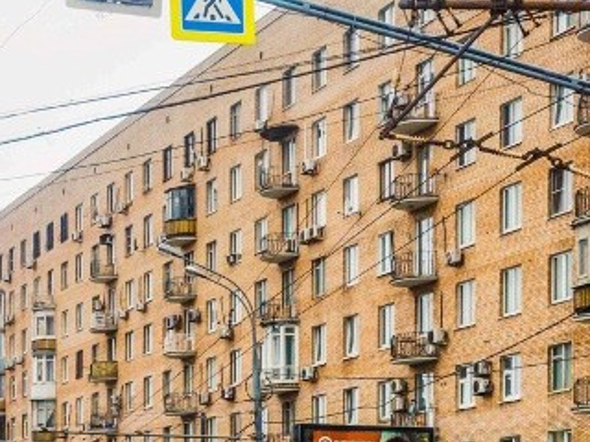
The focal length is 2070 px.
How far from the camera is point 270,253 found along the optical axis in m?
73.0

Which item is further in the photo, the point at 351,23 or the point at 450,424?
the point at 450,424

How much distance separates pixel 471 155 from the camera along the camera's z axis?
6045 centimetres

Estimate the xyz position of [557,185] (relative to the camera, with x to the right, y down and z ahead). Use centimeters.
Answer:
(707, -97, 5551)

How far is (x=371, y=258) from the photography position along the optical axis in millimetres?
66664

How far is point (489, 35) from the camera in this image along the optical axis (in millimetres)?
58760

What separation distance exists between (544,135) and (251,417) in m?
23.5

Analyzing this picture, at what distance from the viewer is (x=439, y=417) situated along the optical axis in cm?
6219

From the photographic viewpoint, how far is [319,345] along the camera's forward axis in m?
71.2

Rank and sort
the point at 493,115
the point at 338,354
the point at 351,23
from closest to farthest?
the point at 351,23 < the point at 493,115 < the point at 338,354

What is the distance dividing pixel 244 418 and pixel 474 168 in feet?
65.8

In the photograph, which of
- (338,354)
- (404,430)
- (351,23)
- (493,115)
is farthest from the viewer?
(338,354)

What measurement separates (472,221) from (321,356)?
12.3 m

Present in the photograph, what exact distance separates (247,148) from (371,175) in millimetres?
11897

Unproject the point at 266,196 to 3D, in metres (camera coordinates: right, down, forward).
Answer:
(-1.01, -0.89, 74.14)

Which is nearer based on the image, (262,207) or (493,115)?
(493,115)

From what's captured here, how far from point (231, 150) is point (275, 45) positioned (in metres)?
7.37

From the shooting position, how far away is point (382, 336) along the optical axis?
217 ft

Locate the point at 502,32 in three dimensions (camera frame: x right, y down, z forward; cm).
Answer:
(594, -543, 5916)

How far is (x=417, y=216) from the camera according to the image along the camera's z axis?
209 feet

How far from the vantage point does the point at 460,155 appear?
5734cm

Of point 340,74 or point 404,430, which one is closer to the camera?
point 404,430

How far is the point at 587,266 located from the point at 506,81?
7289 millimetres
